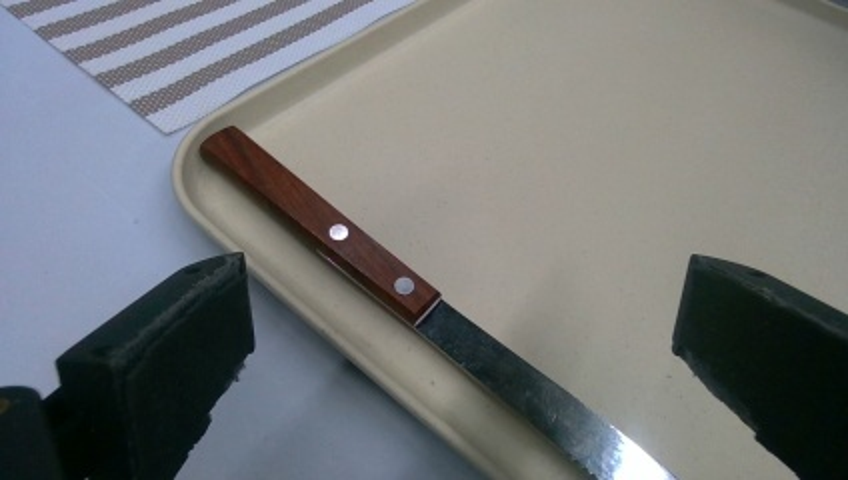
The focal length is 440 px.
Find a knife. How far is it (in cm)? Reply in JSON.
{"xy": [597, 445], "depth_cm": 11.8}
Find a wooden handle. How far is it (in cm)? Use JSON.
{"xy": [331, 235], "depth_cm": 13.7}
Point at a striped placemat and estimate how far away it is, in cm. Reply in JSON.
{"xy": [179, 55], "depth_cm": 19.4}
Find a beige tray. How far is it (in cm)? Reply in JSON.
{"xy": [557, 143], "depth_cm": 19.2}
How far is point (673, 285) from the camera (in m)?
0.158
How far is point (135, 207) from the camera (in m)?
0.148
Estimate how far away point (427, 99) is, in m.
0.196
